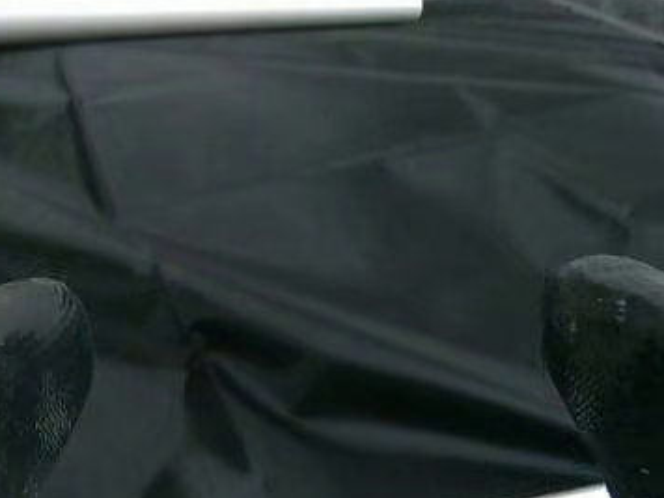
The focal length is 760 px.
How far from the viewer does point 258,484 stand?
212 millimetres

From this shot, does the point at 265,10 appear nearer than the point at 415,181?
No

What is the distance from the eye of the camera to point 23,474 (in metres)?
0.07

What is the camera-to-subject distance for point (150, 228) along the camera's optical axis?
0.32m

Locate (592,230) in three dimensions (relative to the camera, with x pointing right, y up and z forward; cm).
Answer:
(11.2, 0.8, 34.1)

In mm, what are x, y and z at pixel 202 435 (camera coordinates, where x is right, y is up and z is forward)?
(-39, -56, 226)

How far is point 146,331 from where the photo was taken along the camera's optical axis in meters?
0.26

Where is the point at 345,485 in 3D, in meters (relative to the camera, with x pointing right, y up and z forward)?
(0.004, -0.066, 0.213)

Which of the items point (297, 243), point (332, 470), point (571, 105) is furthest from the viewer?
point (571, 105)

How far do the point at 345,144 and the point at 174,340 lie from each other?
18.1cm

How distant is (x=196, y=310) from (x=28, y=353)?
19.7cm

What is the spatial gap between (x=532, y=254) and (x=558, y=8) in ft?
1.57

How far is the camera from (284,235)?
0.32 metres

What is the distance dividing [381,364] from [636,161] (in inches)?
9.11

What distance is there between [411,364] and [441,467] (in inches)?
1.59

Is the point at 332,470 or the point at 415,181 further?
the point at 415,181

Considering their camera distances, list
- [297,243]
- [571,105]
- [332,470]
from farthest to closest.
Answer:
1. [571,105]
2. [297,243]
3. [332,470]

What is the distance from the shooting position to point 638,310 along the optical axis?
0.08 meters

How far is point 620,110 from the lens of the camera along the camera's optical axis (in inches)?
18.99

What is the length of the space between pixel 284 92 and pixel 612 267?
396 millimetres

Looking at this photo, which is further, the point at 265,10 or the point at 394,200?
the point at 265,10

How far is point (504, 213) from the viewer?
0.35 meters

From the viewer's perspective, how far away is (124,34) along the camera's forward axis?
0.55m
